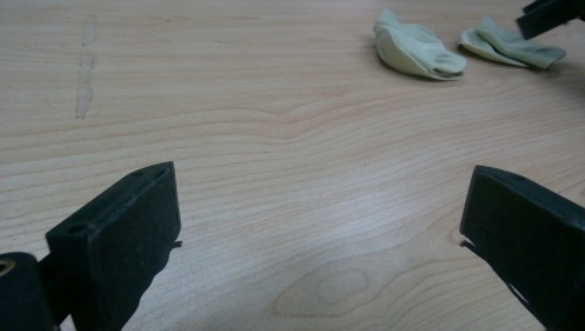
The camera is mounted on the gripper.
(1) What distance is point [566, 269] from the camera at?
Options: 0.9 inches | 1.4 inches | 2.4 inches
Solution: 2.4 inches
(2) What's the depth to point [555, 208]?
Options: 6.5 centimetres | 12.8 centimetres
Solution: 6.5 centimetres
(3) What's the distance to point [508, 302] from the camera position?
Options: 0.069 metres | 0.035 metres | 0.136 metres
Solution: 0.136 metres
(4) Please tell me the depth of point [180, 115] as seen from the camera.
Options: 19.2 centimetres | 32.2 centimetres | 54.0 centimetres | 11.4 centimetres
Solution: 19.2 centimetres
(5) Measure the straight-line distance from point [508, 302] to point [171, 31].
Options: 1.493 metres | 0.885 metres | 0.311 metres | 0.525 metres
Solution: 0.311 metres
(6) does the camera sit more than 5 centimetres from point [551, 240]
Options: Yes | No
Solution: Yes
